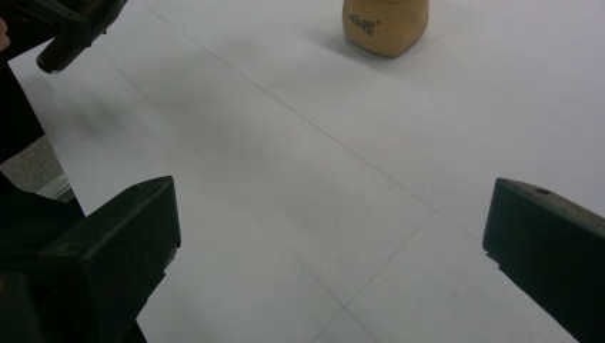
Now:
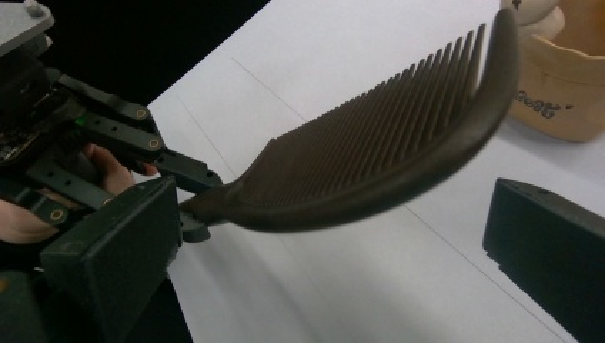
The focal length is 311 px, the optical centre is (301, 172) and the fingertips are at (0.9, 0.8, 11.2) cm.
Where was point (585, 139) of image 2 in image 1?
[395, 54]
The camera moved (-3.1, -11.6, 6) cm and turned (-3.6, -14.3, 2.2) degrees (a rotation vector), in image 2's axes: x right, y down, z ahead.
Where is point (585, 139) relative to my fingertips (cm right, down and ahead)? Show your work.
Match in image 1: (395, 54)
Lens distortion: small
Without the rotation = (395, 54) rotated by (3.6, 14.3, -2.2) degrees = (487, 10)
Shift in y = 10 - 139 = -129 px
Pixels from centre = 10 - 172 = -162 px
Depth = (focal length * move down - pixels from centre * move ahead) / shift = (311 * (-11.6) - (-162) * 6) / (-129) = (-3607.6 - (-972)) / (-129) = -2635.6 / (-129) = 20.4 cm
Right of the camera ~ 18.9 cm
Down from the camera ~ -2.2 cm
Offset = (right, down, depth) - fingertips = (18.9, -2.2, 20.4) - (0.9, 0.8, 11.2) = (18.0, -3.0, 9.2) cm
Between the fingers? no
